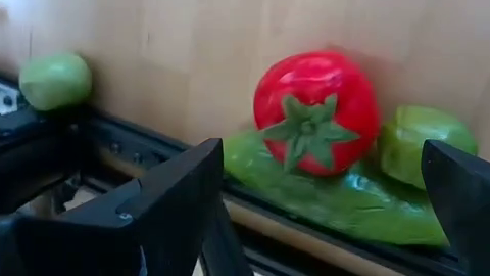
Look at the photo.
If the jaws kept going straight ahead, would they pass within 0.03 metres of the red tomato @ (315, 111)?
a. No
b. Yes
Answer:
b
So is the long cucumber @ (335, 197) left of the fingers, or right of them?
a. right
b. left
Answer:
a
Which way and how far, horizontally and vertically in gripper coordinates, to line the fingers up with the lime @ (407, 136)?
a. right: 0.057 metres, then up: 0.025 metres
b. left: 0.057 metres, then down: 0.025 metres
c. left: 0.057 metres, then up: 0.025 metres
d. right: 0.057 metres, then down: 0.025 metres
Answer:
d
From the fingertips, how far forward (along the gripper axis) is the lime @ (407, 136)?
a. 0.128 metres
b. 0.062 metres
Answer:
b
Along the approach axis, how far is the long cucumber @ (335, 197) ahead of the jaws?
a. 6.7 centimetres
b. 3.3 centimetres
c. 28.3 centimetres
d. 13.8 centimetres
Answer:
a
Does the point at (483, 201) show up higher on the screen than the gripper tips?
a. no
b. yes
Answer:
a
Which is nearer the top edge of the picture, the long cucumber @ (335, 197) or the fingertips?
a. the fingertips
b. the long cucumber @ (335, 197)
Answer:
a
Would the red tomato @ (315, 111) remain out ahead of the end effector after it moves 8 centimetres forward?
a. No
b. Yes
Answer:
a
